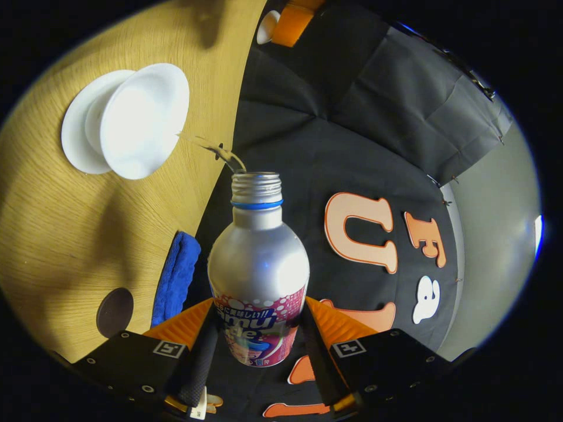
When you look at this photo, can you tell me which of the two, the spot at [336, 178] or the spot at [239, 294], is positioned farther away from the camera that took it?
spot at [336, 178]
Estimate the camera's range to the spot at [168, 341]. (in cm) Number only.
5.7
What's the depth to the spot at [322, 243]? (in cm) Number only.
55.3
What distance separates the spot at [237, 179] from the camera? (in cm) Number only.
9.2
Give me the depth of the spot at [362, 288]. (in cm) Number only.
50.1
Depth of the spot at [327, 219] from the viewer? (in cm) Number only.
59.3
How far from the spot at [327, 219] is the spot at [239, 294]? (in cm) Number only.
53.5
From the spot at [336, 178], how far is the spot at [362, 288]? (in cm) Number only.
44.6
